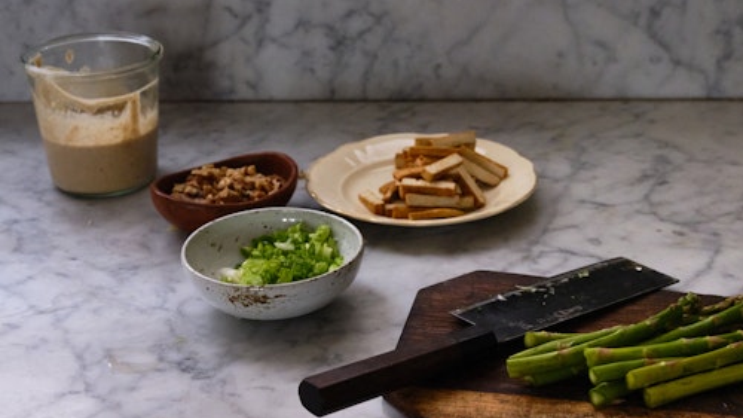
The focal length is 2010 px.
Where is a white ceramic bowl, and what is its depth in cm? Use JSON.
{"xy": [269, 296], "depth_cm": 151.7}
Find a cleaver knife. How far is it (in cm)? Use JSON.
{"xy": [483, 332], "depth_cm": 148.0}
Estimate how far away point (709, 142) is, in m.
1.90
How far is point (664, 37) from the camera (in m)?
1.98
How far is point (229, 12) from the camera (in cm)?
198.6
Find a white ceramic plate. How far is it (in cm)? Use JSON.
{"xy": [379, 165], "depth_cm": 182.1}
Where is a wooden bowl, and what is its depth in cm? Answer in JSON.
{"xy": [214, 210], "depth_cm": 167.3}
